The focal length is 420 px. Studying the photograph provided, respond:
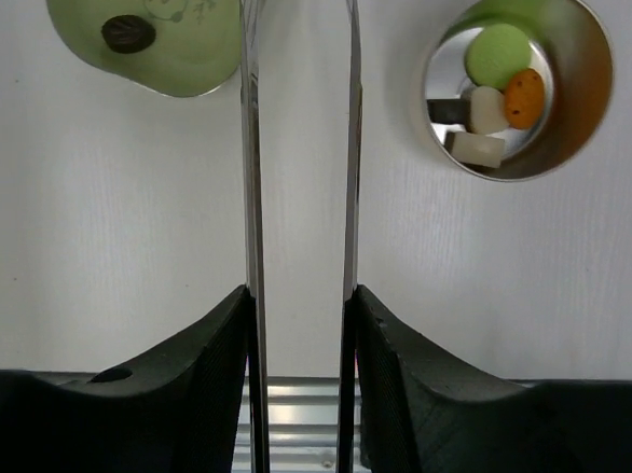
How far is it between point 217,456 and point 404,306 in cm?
28.7

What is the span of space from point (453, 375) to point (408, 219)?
0.272 m

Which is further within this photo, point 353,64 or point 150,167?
point 150,167

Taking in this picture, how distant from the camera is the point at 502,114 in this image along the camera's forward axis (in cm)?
29.6

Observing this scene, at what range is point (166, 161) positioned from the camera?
335 mm

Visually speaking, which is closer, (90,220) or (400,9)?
(400,9)

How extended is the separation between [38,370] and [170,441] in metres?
0.415

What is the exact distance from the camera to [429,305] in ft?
1.164

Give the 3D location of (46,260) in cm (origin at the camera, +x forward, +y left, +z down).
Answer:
(35.8, 23.2, 2.0)

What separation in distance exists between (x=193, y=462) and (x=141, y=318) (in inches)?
12.96

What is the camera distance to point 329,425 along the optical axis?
383 millimetres

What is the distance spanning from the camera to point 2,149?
1.105 ft

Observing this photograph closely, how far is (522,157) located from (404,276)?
0.126 metres

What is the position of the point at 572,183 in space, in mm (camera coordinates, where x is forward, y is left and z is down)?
(327, -199, -41)

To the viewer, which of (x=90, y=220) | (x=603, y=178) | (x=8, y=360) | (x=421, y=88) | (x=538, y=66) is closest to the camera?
(x=421, y=88)

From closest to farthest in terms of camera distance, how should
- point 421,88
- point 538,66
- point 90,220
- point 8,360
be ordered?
point 421,88, point 538,66, point 90,220, point 8,360

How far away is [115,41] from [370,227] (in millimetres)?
234

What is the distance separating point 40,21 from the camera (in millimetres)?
313

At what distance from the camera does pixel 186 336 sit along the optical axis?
9.5 centimetres

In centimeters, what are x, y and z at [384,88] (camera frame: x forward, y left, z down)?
(31.7, -5.2, -11.1)

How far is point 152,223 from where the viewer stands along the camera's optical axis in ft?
1.140

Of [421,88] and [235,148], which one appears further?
[235,148]

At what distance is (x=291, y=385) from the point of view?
0.377 metres
